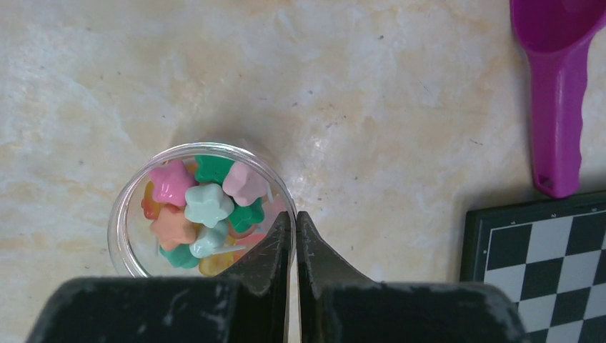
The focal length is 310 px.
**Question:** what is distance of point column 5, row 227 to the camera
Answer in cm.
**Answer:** 17.9 centimetres

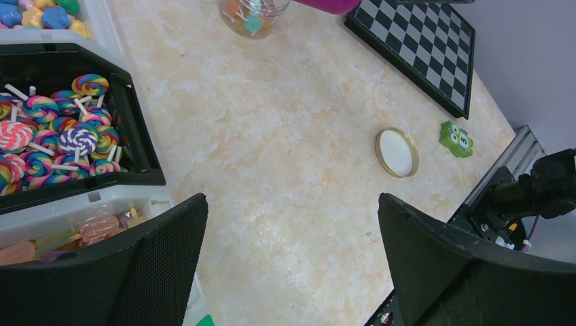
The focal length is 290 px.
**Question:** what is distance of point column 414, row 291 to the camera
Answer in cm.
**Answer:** 10.4 centimetres

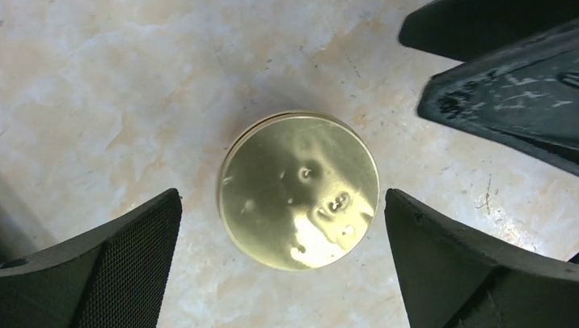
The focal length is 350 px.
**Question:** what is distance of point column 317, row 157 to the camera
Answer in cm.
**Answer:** 17.2 centimetres

